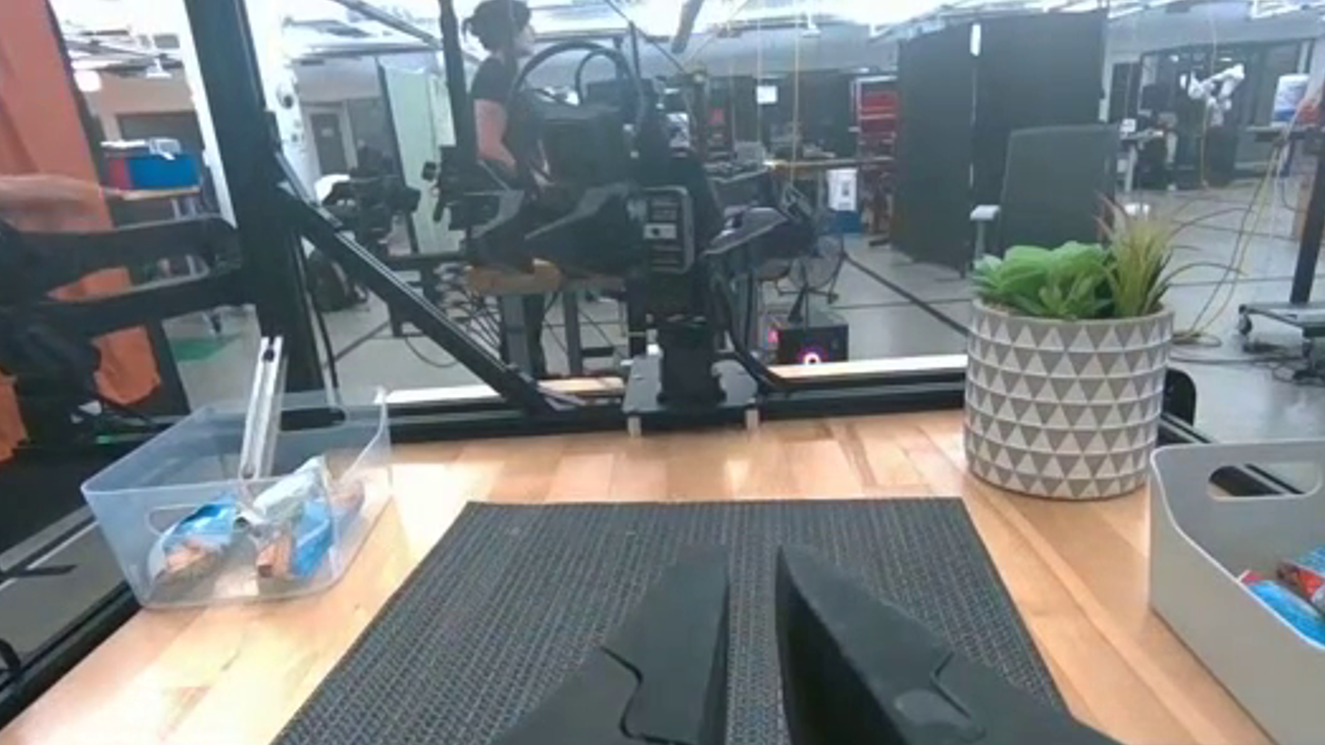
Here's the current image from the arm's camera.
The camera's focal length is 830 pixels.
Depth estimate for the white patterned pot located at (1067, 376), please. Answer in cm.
Approx. 53.0 centimetres.
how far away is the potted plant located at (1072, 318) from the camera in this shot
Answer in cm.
Approx. 53.7 centimetres.
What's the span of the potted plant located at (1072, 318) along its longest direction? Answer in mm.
Approx. 174 millimetres.
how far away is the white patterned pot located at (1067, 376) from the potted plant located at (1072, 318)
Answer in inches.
Approx. 1.6 inches.
